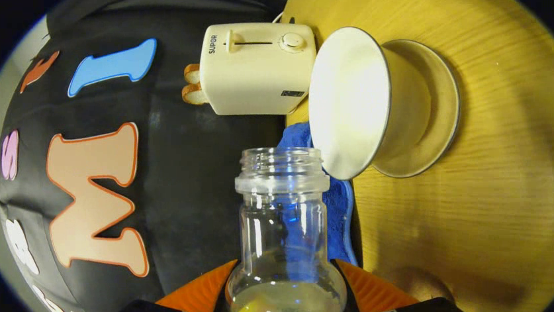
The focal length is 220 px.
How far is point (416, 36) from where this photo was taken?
0.12 m

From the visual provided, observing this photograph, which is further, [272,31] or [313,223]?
[272,31]

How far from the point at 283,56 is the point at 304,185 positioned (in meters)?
0.22

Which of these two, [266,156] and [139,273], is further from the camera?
[139,273]

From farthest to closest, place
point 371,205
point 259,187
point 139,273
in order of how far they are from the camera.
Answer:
1. point 139,273
2. point 371,205
3. point 259,187

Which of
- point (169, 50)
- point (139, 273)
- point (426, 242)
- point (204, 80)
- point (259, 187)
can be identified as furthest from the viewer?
point (169, 50)

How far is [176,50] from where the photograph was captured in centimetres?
46.6

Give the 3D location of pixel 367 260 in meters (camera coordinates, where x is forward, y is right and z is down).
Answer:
(0.187, 0.098, 0.127)

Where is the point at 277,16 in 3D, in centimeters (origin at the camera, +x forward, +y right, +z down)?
(53.7, -0.7, -51.0)

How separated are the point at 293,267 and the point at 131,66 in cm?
61.0

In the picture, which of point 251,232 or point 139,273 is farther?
point 139,273

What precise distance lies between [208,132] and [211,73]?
0.23 meters

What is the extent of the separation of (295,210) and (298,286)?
4.5 centimetres

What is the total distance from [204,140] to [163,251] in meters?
0.29

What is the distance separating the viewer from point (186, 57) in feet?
1.52

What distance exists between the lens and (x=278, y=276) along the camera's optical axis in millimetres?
88

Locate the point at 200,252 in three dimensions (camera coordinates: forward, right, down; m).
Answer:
(0.390, -0.170, 0.232)

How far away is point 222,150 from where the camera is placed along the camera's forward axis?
44.0 cm

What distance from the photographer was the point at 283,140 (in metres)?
0.36

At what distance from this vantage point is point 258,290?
0.09 m

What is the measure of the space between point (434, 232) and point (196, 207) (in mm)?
410

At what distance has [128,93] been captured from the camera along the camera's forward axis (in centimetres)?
40.5

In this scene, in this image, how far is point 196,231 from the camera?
1.301 ft
